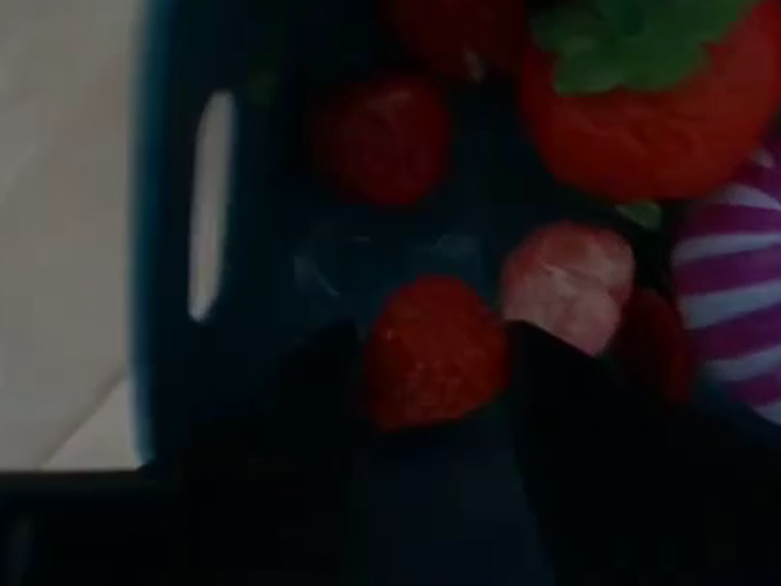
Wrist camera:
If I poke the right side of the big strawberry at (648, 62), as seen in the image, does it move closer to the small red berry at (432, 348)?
Yes
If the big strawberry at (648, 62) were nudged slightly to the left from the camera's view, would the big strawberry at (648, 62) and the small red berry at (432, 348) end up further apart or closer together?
Closer together
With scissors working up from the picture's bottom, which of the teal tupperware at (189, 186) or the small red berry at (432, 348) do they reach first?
The small red berry
